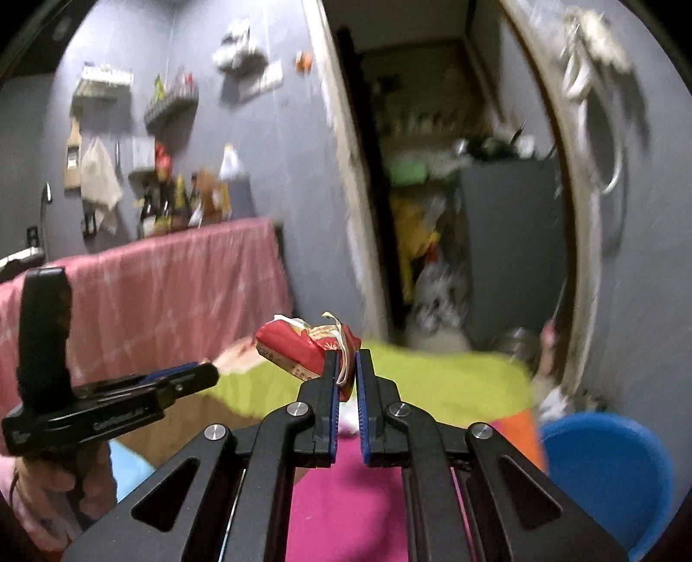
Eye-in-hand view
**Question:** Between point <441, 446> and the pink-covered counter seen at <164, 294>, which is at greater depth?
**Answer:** The pink-covered counter seen at <164, 294>

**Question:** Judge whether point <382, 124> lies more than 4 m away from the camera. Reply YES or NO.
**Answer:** NO

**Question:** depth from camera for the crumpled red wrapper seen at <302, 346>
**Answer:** 0.13 m

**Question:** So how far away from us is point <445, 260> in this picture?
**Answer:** 1.52 m

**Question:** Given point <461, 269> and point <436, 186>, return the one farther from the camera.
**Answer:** Point <436, 186>

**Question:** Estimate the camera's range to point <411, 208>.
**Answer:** 1.55 m

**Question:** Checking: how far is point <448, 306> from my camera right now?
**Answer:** 1.46 m

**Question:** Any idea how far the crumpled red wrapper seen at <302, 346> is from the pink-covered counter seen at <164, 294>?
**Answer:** 0.38 m

